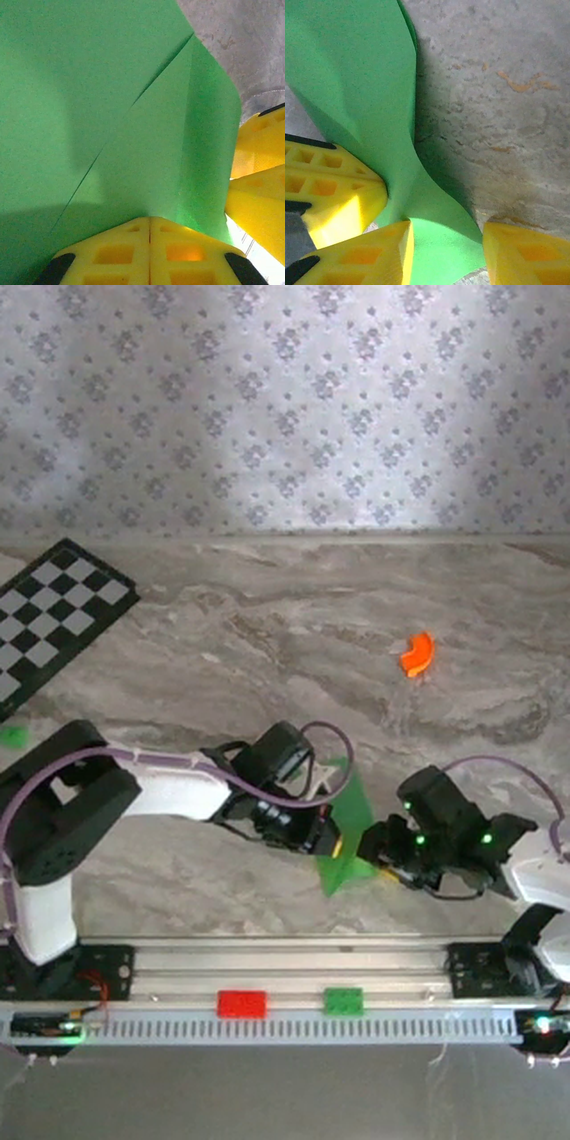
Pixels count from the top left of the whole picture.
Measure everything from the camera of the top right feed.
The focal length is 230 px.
Question: Estimate how far the surface at x=536, y=223 lies from the curved paper located at x=357, y=78 in the physical scene. In cm, please. Number only.
Answer: 9.3

Question: Which is at a greater distance from the camera, the surface at x=409, y=225 or the surface at x=388, y=169?
Answer: surface at x=388, y=169

Question: Figure out whether the surface at x=502, y=169 or the curved paper located at x=357, y=78 is nearer the camera.
Answer: surface at x=502, y=169

Question: I'm wondering how far the surface at x=388, y=169 is from the surface at x=486, y=129. In cm, please. Number only.
Answer: 5.8

Question: What's the distance between the surface at x=409, y=225 and the surface at x=502, y=169? In cm, please. Number only.
Answer: 4.0

